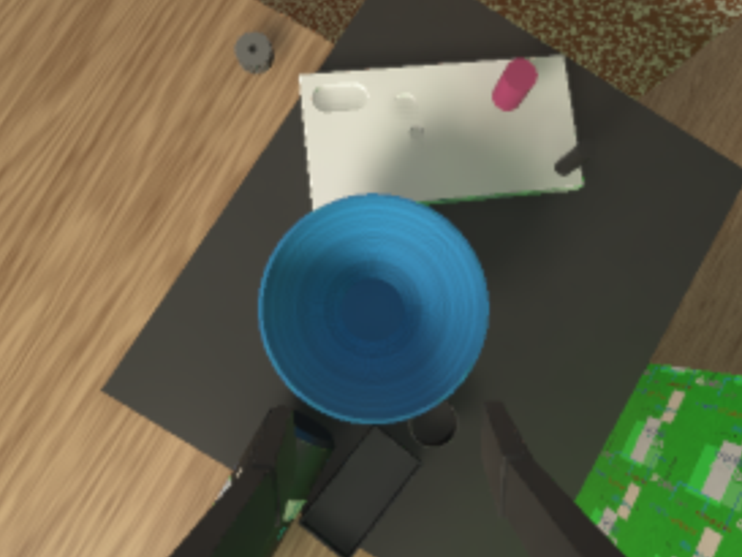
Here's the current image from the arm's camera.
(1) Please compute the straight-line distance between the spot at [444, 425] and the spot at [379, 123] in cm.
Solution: 24
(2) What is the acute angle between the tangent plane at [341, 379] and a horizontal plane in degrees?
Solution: 57
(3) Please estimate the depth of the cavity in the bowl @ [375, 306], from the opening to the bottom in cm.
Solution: 7
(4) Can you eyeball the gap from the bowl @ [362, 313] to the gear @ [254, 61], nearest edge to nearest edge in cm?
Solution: 15
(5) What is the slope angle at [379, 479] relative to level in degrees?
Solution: 1
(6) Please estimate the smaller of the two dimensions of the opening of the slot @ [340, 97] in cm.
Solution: 2
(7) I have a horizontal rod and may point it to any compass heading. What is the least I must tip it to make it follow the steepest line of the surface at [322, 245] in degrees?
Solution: 58
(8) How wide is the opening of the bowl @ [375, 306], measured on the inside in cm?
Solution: 14
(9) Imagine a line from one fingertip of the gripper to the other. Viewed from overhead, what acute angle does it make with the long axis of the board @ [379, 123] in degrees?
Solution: 5
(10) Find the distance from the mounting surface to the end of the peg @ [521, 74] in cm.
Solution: 3
